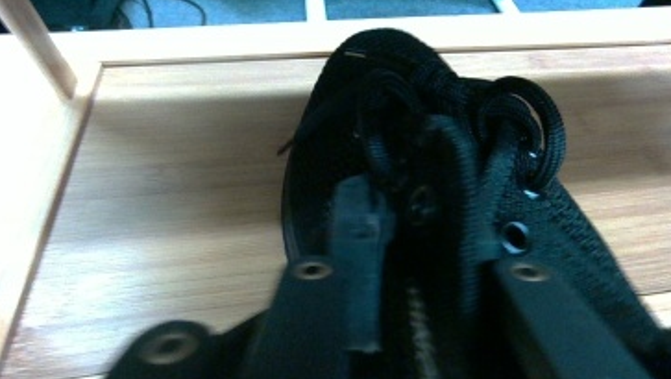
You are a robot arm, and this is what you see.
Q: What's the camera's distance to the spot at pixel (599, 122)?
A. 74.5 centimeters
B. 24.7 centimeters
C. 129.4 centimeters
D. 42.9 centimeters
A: B. 24.7 centimeters
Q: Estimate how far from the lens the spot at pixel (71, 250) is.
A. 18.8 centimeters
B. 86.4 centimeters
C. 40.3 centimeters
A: A. 18.8 centimeters
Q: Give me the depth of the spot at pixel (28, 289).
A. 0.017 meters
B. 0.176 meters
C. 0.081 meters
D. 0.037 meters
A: B. 0.176 meters
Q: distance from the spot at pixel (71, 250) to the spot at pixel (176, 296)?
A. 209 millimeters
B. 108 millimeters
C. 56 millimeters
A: C. 56 millimeters
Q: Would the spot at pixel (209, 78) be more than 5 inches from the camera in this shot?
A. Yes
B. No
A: A. Yes
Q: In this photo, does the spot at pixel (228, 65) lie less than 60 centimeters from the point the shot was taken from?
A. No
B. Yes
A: B. Yes
